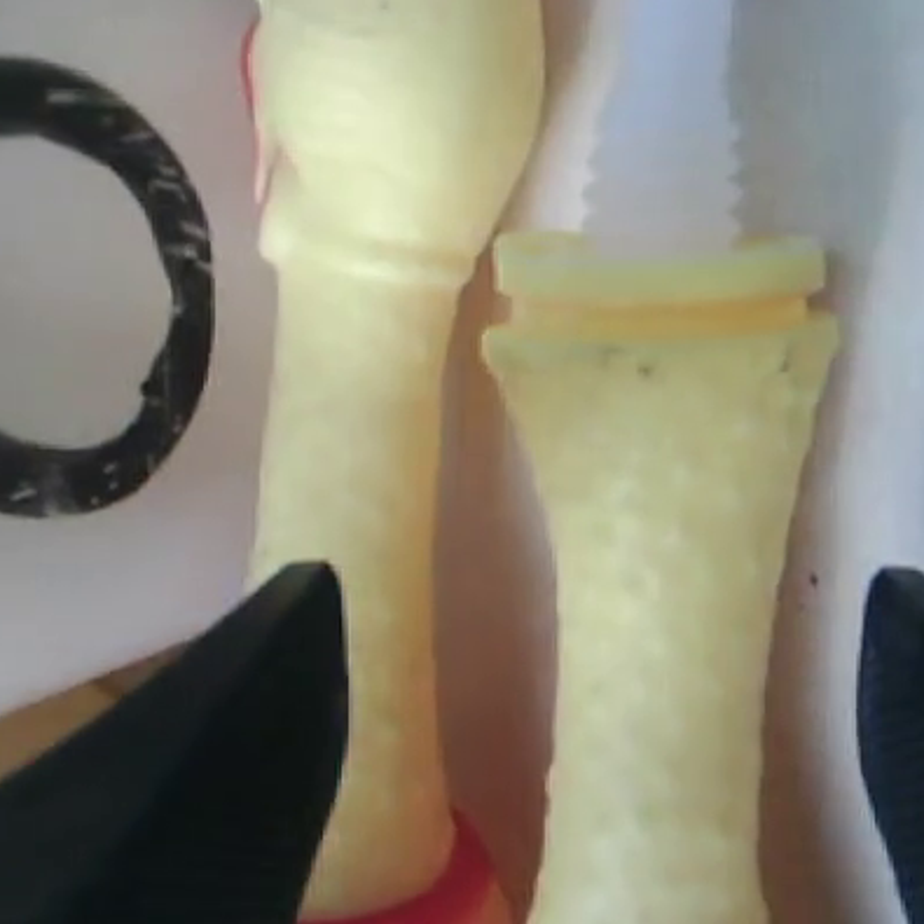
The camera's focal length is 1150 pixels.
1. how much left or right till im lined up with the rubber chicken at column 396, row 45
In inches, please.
1.0 in to the left to line up with the rubber chicken at column 396, row 45.
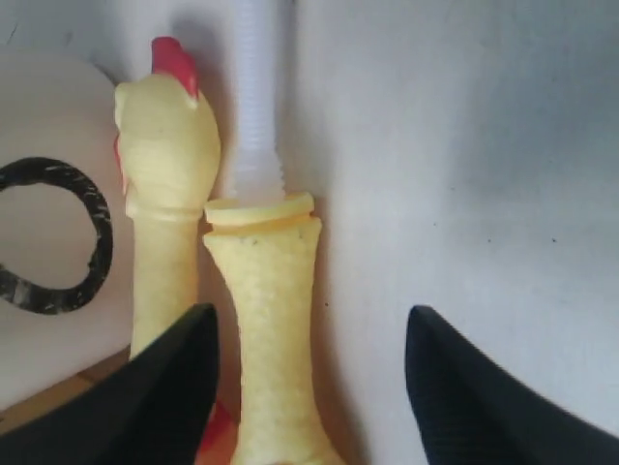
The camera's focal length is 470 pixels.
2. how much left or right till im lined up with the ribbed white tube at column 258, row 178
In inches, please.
0.7 in to the left to line up with the ribbed white tube at column 258, row 178.
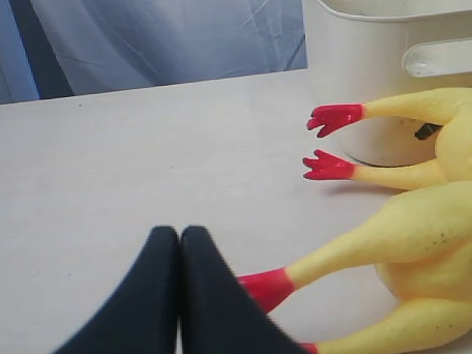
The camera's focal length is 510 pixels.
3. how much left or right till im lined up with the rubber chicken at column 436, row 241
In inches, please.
5.5 in to the right to line up with the rubber chicken at column 436, row 241.
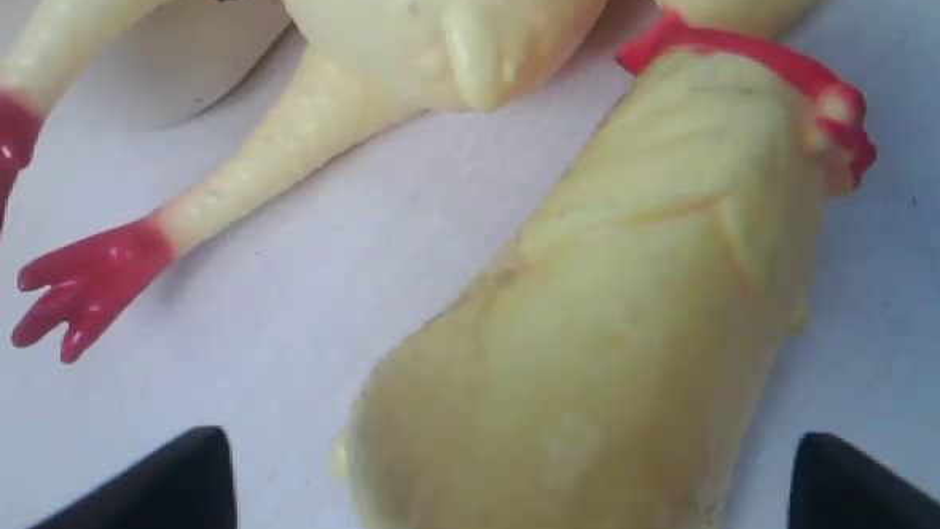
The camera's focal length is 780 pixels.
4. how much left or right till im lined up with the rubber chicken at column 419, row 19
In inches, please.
0.8 in to the left to line up with the rubber chicken at column 419, row 19.
